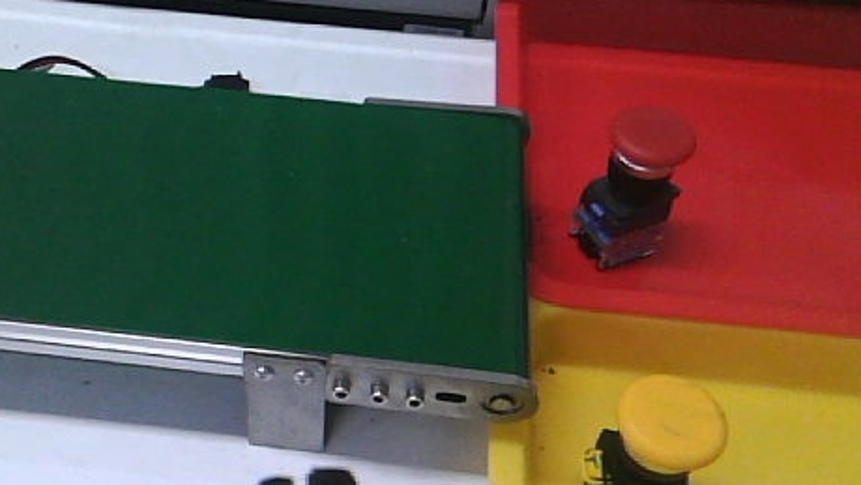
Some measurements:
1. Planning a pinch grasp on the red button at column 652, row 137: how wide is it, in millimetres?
35
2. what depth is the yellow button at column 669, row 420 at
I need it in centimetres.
32.9
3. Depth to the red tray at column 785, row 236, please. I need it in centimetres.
47.9
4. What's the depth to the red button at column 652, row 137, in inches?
16.4
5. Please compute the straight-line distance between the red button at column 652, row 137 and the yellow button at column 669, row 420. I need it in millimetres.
147
